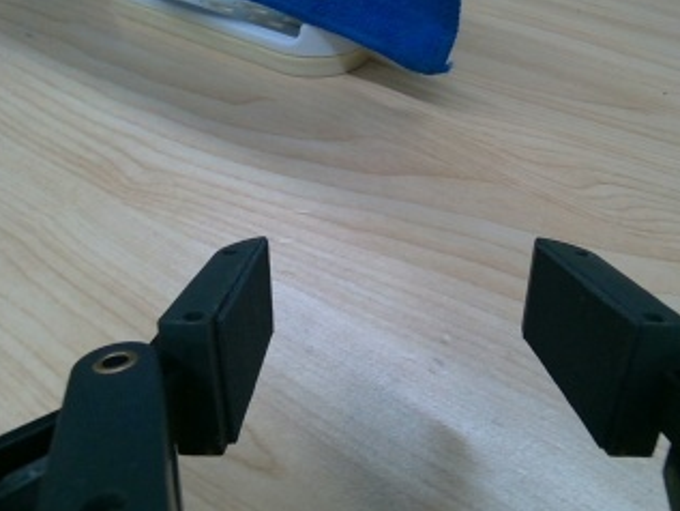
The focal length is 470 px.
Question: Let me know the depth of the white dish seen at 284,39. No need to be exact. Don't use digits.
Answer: twenty-two centimetres

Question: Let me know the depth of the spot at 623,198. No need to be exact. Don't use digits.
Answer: eighteen centimetres

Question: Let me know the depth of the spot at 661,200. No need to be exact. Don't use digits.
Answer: eighteen centimetres

